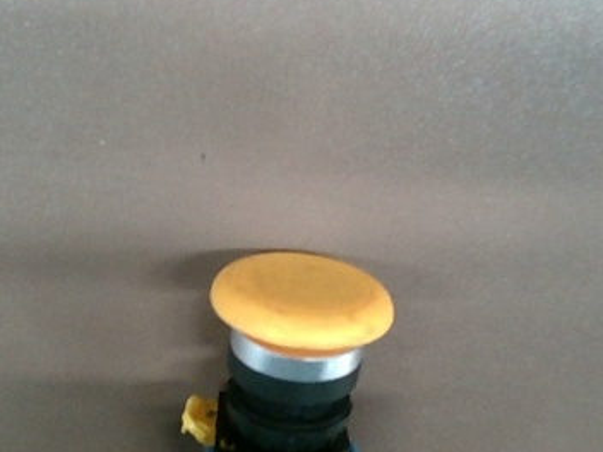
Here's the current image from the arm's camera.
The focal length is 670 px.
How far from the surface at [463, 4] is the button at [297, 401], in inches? About 3.5 inches.
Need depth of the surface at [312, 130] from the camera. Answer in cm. About 14.8 centimetres.
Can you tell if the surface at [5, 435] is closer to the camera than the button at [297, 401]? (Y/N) N
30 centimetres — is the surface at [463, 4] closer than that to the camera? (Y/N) Y
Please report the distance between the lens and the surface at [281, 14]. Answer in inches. I'd say 5.6 inches.
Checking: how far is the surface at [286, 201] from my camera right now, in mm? About 152 millimetres from the camera.
